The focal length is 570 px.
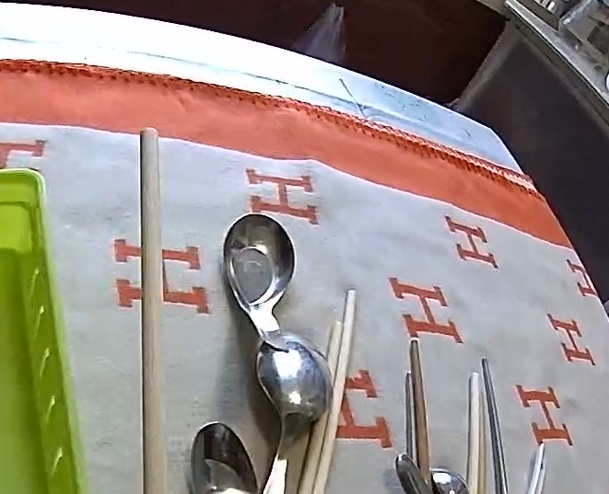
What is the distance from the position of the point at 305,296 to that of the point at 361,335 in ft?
0.126

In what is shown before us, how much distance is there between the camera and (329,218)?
1.244 ft

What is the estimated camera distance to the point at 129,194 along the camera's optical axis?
1.027 ft

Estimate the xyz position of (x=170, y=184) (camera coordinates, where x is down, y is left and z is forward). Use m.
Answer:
(-0.039, 0.078, 0.334)

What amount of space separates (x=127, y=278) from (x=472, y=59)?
1.098 m

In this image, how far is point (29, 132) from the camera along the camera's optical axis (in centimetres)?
31.6

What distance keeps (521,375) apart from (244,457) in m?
0.234

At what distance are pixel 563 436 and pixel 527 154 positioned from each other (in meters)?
0.775

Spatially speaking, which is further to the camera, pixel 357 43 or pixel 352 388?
pixel 357 43

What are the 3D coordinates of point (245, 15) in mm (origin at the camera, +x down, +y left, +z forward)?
(-435, 80, 991)

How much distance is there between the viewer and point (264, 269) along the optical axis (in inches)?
12.33

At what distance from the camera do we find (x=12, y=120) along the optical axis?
319 millimetres

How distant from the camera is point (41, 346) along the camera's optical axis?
0.200 meters

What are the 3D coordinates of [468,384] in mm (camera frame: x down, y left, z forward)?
(78, -105, 338)

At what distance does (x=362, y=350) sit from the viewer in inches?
12.24

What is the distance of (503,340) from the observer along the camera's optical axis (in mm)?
388

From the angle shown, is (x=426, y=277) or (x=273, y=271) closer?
(x=273, y=271)

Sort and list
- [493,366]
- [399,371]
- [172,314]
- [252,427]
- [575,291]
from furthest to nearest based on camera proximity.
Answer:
[575,291]
[493,366]
[399,371]
[172,314]
[252,427]

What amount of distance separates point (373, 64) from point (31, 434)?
107.8cm

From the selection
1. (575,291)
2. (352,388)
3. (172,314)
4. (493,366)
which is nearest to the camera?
(172,314)

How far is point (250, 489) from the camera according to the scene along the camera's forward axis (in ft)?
0.710

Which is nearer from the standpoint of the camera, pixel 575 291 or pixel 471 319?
pixel 471 319

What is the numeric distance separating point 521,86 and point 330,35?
37.7 cm
